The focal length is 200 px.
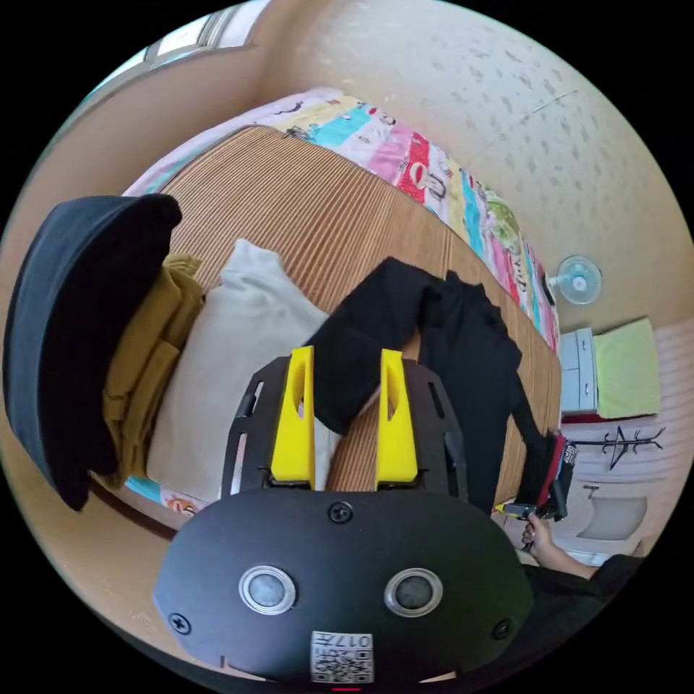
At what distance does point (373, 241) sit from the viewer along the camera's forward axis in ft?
1.39

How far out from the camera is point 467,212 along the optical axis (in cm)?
67.7

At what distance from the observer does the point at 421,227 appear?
50.6 cm

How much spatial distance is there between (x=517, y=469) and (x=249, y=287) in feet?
3.66

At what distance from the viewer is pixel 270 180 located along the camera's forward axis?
1.110 ft

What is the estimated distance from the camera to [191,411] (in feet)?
0.73

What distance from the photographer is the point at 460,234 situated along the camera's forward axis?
0.60m

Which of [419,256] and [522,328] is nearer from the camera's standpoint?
[419,256]

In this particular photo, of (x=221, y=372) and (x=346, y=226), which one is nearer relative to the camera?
(x=221, y=372)

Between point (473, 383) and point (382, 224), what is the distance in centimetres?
47.3

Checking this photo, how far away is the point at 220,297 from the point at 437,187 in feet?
2.84

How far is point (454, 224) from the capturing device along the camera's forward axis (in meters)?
0.59

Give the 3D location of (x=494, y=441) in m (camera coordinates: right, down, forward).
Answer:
(0.451, 0.273, 0.512)

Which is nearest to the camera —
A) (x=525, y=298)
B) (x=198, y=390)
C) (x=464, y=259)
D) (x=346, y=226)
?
(x=198, y=390)

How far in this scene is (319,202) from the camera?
1.252 ft

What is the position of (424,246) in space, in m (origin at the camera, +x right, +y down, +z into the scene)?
(0.203, -0.296, 0.493)

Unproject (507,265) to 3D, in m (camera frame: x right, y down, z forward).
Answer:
(0.779, -0.442, 0.778)

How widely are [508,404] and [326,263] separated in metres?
0.70

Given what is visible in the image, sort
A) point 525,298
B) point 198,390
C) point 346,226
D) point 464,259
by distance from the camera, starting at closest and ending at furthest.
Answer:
point 198,390 < point 346,226 < point 464,259 < point 525,298

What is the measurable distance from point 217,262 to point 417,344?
0.42 m

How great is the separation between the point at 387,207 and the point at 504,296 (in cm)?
60.3

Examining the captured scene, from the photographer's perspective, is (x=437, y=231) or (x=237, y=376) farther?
(x=437, y=231)

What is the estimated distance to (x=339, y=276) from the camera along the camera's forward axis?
37.8 centimetres
